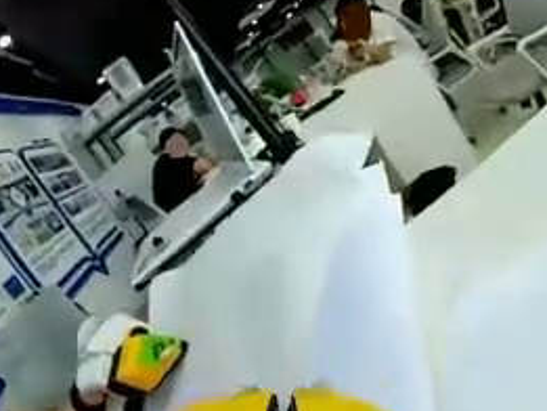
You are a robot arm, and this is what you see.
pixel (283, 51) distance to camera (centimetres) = 470.8
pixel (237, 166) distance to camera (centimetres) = 71.1
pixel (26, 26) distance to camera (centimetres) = 81.7
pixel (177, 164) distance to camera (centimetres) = 346.1
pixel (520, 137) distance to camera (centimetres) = 49.9
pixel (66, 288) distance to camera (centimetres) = 263.8
